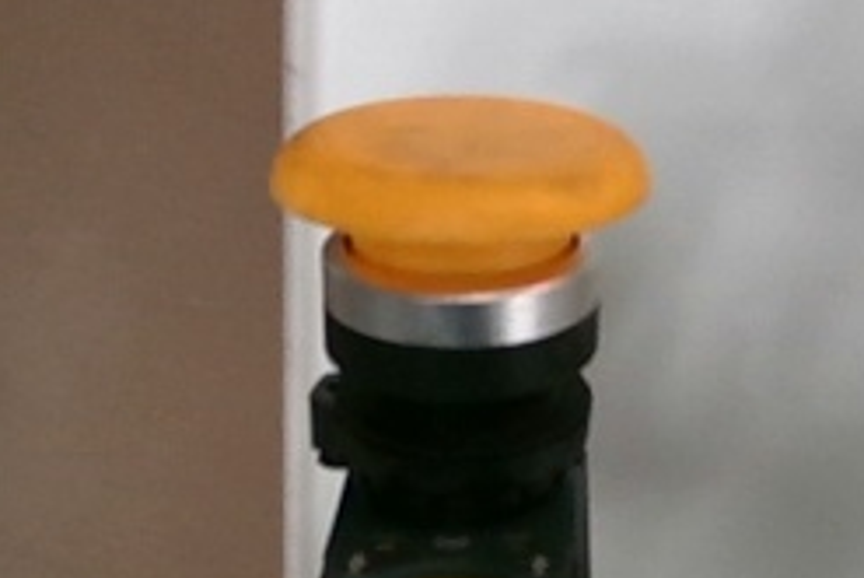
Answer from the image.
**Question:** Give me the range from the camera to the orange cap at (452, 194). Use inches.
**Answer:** approx. 5.3 in

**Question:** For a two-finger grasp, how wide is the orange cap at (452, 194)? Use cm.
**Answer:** approx. 3.8 cm

